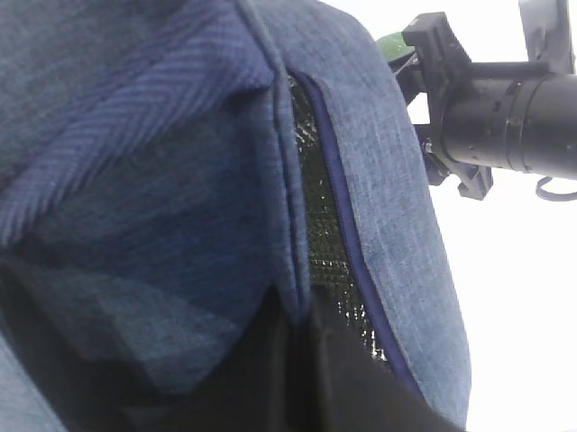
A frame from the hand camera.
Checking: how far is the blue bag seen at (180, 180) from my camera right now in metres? 0.098
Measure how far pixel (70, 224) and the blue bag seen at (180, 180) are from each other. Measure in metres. 0.025
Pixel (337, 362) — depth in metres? 0.081
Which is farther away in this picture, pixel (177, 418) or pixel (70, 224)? pixel (70, 224)
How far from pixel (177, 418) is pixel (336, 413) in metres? 0.023
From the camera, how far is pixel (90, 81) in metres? 0.090
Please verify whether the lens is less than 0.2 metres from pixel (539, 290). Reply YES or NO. NO
